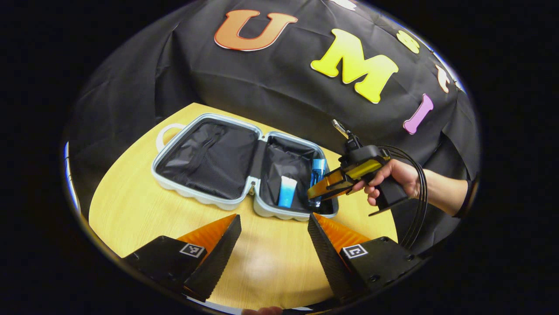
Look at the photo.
What is the distance between the camera and the tube @ [287, 191]? No need to be exact. (Use "n/a" if it's out of view.)
0.36 meters
From the camera's viewpoint, is the surface at [267, 182] closer in than the surface at [171, 225]?
No
Distance of the open suitcase @ [205, 199] from the lens? No need to be exact. (Use "n/a" if it's out of view.)
0.24 meters
Tell me the distance from the camera to the surface at [205, 214]. No need to be exact.
0.25 meters
